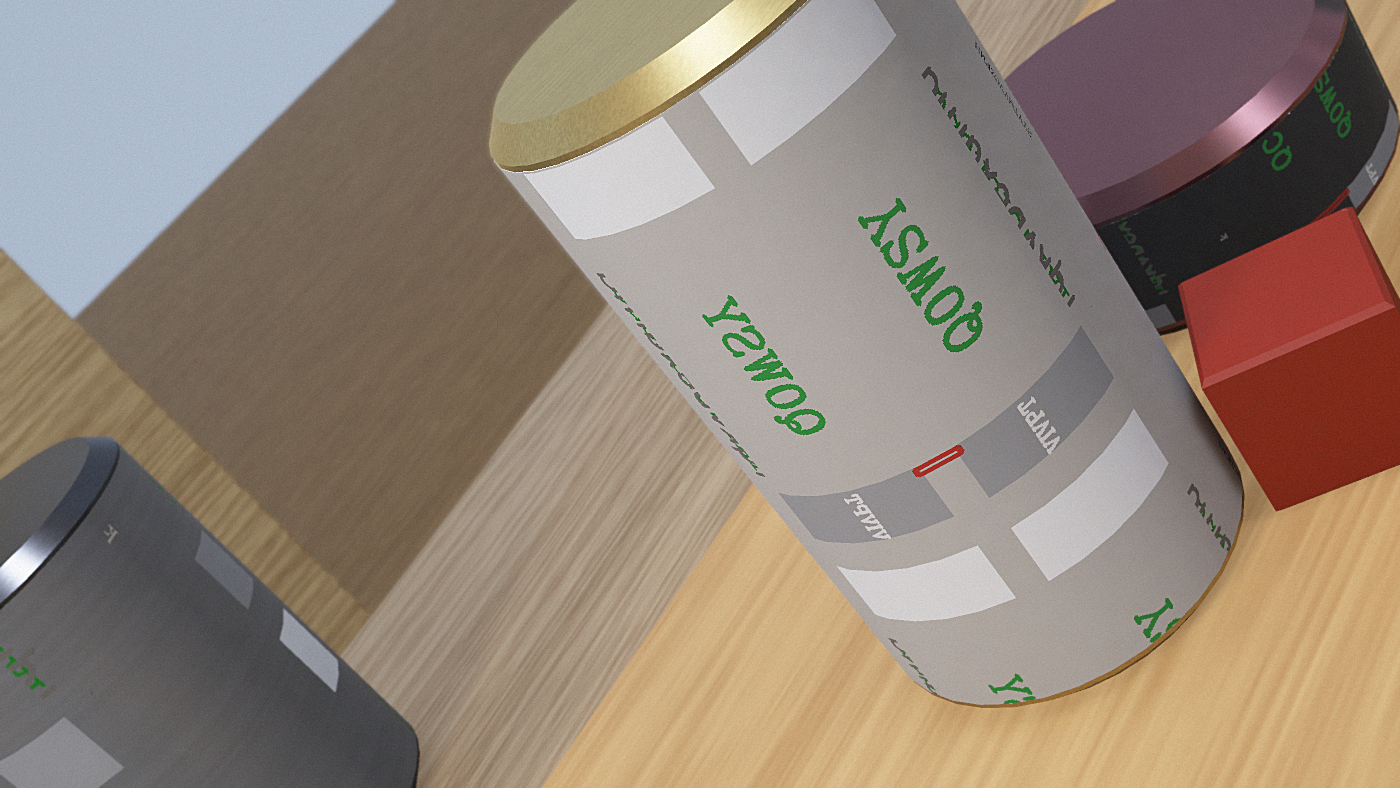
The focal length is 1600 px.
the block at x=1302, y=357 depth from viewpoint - 24 centimetres
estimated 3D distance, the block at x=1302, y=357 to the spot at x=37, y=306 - 119 centimetres
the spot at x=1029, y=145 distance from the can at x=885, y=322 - 4 centimetres
